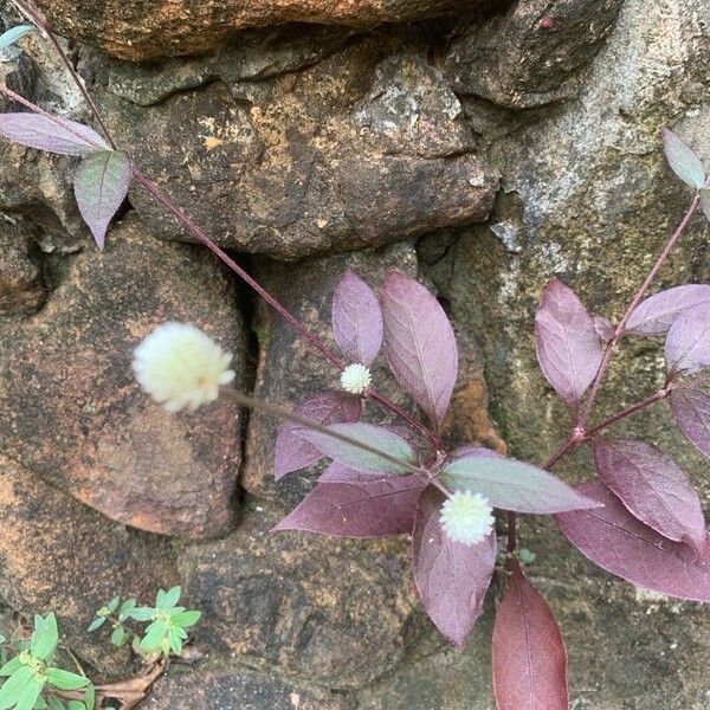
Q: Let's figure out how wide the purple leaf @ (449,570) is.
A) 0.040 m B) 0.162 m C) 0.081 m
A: A) 0.040 m
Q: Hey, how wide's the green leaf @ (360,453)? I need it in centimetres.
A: 2.1 cm
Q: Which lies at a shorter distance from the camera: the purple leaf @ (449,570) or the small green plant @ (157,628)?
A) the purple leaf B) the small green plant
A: A) the purple leaf
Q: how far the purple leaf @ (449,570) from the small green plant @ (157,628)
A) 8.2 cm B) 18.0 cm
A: B) 18.0 cm
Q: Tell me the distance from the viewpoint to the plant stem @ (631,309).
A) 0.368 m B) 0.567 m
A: B) 0.567 m
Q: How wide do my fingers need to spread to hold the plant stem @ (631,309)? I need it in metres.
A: 0.003 m
